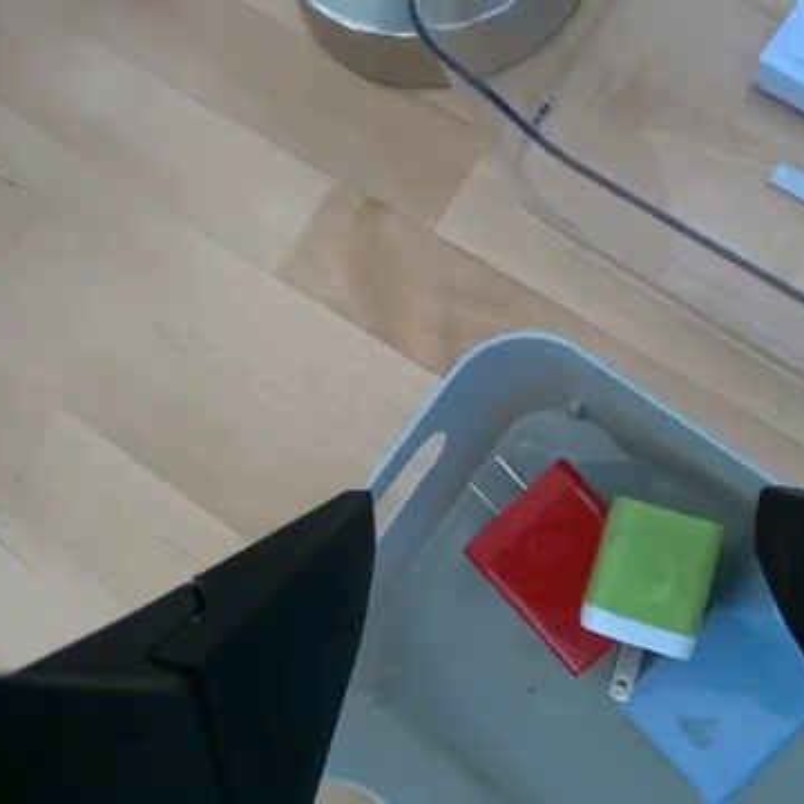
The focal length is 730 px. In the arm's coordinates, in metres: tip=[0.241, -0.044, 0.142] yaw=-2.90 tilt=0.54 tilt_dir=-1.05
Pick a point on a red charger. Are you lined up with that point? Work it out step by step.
Red charger: pixel (532, 550)
Where the gripper would land: (601, 520)
Error right in the image: about -0.023 m
Error up in the image: about -0.010 m
Image right, in the arm's axes = (cos(yaw), sin(yaw)) = (cos(-2.90), sin(-2.90)) = (-0.971, -0.239)
Image up, in the arm's axes = (-sin(yaw), cos(yaw)) = (0.239, -0.971)
Move = error right * image right + error up * image up = -0.023 * (-0.971, -0.239) + (-0.010) * (0.239, -0.971) = (0.020, 0.015) m
Target = tip + move = (0.241, -0.044) + (0.020, 0.015) = (0.261, -0.029) m
Distance to move = sqrt(0.020^2 + 0.015^2) = 0.025 m
Lined up (within 0.02 m)? 0.025 >= 0.02, so no
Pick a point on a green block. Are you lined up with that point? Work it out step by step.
Green block: pixel (651, 581)
Where the gripper would land: (601, 520)
Error right in the image: about 0.013 m
Error up in the image: about -0.017 m
Image right, in the arm's axes = (cos(yaw), sin(yaw)) = (cos(-2.90), sin(-2.90)) = (-0.971, -0.239)
Image up, in the arm's axes = (-sin(yaw), cos(yaw)) = (0.239, -0.971)
Move = error right * image right + error up * image up = 0.013 * (-0.971, -0.239) + (-0.017) * (0.239, -0.971) = (-0.017, 0.013) m
Target = tip + move = (0.241, -0.044) + (-0.017, 0.013) = (0.224, -0.031) m
Distance to move = sqrt((-0.017)^2 + 0.013^2) = 0.021 m
Lined up (within 0.02 m)? 0.021 >= 0.02, so no
